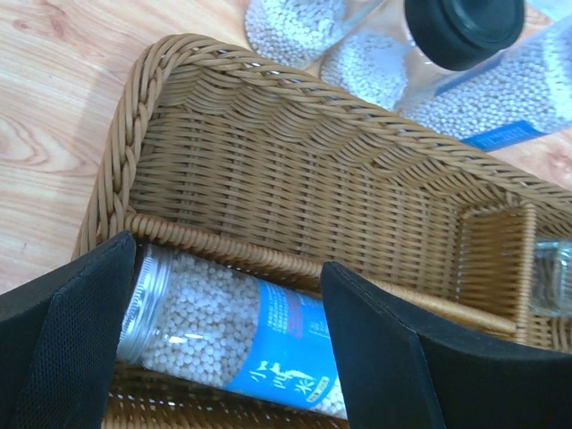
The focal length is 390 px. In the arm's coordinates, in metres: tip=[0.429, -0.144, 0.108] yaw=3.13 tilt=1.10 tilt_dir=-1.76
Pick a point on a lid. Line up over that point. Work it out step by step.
Lid: at (463, 30)
Where the gripper would land: (203, 270)
Offset right in the picture ≈ 0.119 m
Offset up in the picture ≈ 0.123 m
Picture right, in the arm's axes = (cos(yaw), sin(yaw)) = (cos(3.13), sin(3.13)) = (-1.000, 0.012)
Picture up, in the arm's axes = (-sin(yaw), cos(yaw)) = (-0.012, -1.000)
Move = offset right × picture right + offset up × picture up = 0.119 × (-1.000, 0.012) + 0.123 × (-0.012, -1.000) = (-0.120, -0.122) m
Goal = tip + move = (0.429, -0.144) + (-0.120, -0.122) = (0.309, -0.266) m
Distance to move = √((-0.120)² + (-0.122)²) = 0.171 m
Lined up already (within 0.02 m)? 0.171 ≥ 0.02, so no
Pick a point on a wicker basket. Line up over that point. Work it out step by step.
Wicker basket: at (265, 173)
Where the gripper would land: (203, 270)
Offset right in the picture ≈ 0.054 m
Offset up in the picture ≈ 0.069 m
Picture right, in the arm's axes = (cos(yaw), sin(yaw)) = (cos(3.13), sin(3.13)) = (-1.000, 0.012)
Picture up, in the arm's axes = (-sin(yaw), cos(yaw)) = (-0.012, -1.000)
Move = offset right × picture right + offset up × picture up = 0.054 × (-1.000, 0.012) + 0.069 × (-0.012, -1.000) = (-0.055, -0.068) m
Goal = tip + move = (0.429, -0.144) + (-0.055, -0.068) = (0.374, -0.212) m
Distance to move = √((-0.055)² + (-0.068)²) = 0.087 m
Lined up already (within 0.02 m)? 0.087 ≥ 0.02, so no
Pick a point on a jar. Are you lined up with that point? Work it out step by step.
Jar: at (223, 331)
Where the gripper would land: (203, 270)
Offset right in the picture ≈ 0.010 m
Offset up in the picture ≈ -0.027 m
Picture right, in the arm's axes = (cos(yaw), sin(yaw)) = (cos(3.13), sin(3.13)) = (-1.000, 0.012)
Picture up, in the arm's axes = (-sin(yaw), cos(yaw)) = (-0.012, -1.000)
Move = offset right × picture right + offset up × picture up = 0.010 × (-1.000, 0.012) + (-0.027) × (-0.012, -1.000) = (-0.010, 0.027) m
Goal = tip + move = (0.429, -0.144) + (-0.010, 0.027) = (0.419, -0.117) m
Distance to move = √((-0.010)² + 0.027²) = 0.029 m
Lined up (within 0.02 m)? 0.029 ≥ 0.02, so no
